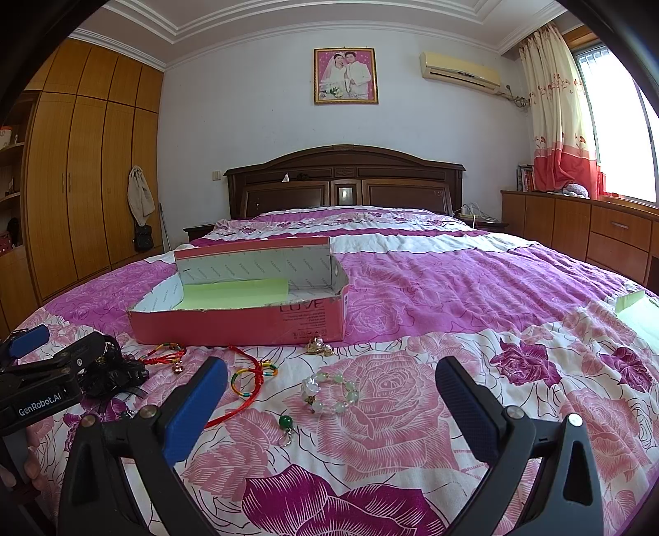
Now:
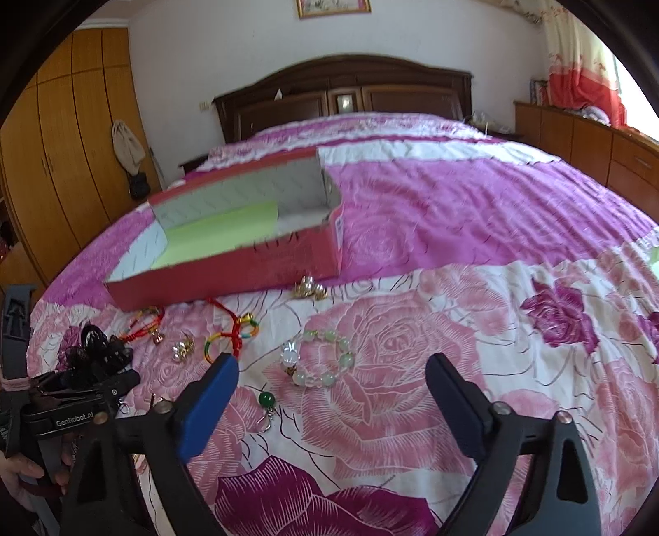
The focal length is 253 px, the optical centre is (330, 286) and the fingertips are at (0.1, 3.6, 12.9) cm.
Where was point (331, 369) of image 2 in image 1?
[340, 402]
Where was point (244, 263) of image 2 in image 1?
[269, 319]
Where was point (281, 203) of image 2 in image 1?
[291, 281]
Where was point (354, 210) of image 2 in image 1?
[354, 292]
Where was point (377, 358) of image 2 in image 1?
[376, 393]
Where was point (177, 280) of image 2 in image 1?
[205, 324]
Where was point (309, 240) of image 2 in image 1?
[324, 308]
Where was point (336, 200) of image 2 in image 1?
[342, 282]
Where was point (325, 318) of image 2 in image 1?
[332, 369]
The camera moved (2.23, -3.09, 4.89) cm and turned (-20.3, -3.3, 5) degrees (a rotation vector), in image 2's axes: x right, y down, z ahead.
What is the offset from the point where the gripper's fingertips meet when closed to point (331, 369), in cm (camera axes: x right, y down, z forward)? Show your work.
In image 1: (340, 402)
Lens distortion: too large to triangulate
Estimated depth ≈ 14.5 cm
Right of the camera = (x - centre x) · depth / focal length = (331 - 330) · 14.5 / 253 = 0.1 cm
Down from the camera = (y - centre y) · depth / focal length = (369 - 286) · 14.5 / 253 = 4.8 cm
Offset = (right, down, depth) - fingertips = (0.1, 4.8, 14.5) - (0.1, 3.6, 12.9) = (0.0, 1.2, 1.6) cm
Between the fingers? maybe
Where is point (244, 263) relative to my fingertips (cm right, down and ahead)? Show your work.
In image 1: (269, 319)
Lens distortion: small
With the camera's turn undone = (269, 319) rotated by (20.3, 3.3, -5) degrees = (283, 233)
Shift in x = 283 - 244 = 39 px
Pixels from centre = 283 - 330 = -47 px
Depth = (focal length · move right - pixels from centre · move ahead) / shift = (253 · 2.23 - (-47) · 4.89) / 39 = (564.19 - (-229.83)) / 39 = 794.02 / 39 = 20.4 cm
Right of the camera ≈ -7.2 cm
Down from the camera ≈ -1.9 cm
Offset = (right, down, depth) - fingertips = (-7.2, -1.9, 20.4) - (0.1, 3.6, 12.9) = (-7.3, -5.5, 7.5) cm
Between the fingers? no
